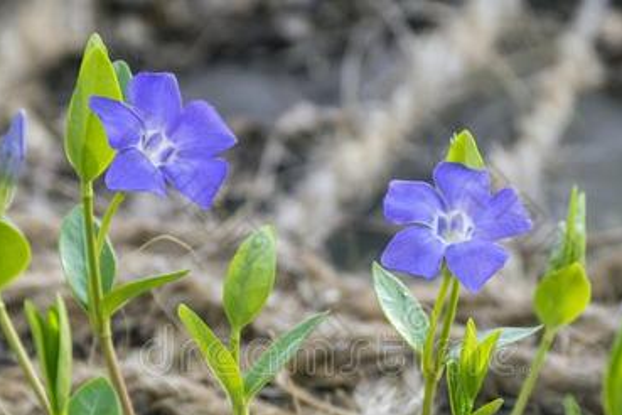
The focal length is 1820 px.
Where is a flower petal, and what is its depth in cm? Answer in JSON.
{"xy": [201, 130], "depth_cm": 42.8}
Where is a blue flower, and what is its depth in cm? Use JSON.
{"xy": [452, 225], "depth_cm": 42.4}
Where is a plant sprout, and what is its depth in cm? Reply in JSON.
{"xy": [230, 361], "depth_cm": 43.0}
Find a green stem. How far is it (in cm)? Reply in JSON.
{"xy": [108, 344], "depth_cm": 43.6}
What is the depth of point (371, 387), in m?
0.571
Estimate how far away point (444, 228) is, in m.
0.428
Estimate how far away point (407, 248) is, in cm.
42.4
